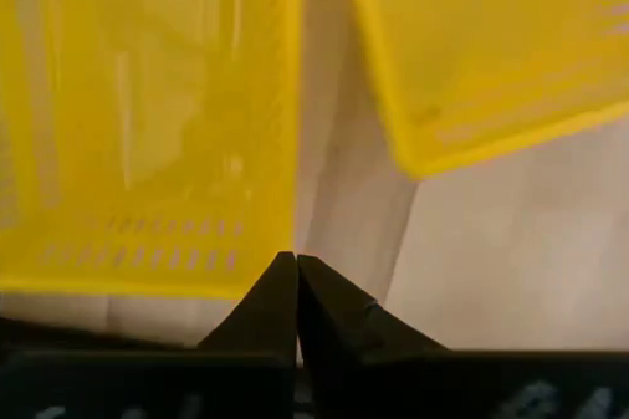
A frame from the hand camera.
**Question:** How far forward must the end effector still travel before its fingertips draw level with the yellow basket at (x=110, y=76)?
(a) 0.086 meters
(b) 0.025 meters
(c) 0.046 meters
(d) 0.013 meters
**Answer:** (a) 0.086 meters

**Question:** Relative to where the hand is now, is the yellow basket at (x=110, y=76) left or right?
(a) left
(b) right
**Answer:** (a) left

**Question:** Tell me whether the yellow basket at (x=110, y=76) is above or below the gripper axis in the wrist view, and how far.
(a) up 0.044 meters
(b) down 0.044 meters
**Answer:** (a) up 0.044 meters

